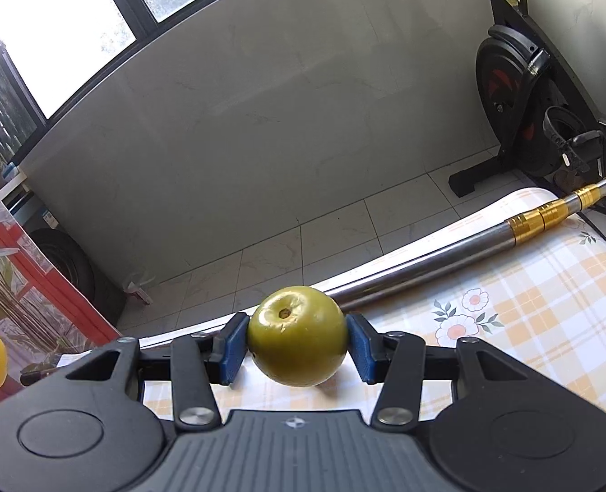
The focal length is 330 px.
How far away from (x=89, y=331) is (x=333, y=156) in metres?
1.110

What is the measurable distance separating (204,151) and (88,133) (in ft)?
1.824

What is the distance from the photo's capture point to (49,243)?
4.200ft

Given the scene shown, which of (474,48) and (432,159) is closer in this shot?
(474,48)

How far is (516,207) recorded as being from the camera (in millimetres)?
346

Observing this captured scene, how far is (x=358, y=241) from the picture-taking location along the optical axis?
123.4 cm

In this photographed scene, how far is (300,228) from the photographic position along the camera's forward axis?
1.470 m

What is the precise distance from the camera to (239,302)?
4.216 feet

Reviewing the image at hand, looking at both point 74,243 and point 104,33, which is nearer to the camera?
point 104,33

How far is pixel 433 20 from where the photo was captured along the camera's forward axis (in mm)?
960

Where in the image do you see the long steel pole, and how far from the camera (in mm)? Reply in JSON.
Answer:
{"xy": [433, 263], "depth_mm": 328}

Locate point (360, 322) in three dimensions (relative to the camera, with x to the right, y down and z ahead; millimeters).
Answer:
(21, 28, 122)

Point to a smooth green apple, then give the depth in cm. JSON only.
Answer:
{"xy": [297, 335], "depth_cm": 12.0}

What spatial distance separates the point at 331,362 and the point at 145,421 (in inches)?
3.29

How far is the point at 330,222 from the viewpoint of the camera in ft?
4.614

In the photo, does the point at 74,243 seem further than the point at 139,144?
Yes

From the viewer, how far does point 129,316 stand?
1570mm

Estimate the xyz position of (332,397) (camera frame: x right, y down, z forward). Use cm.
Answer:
(2.8, 14.0, 28.9)

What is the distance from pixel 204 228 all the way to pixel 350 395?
132.2 cm
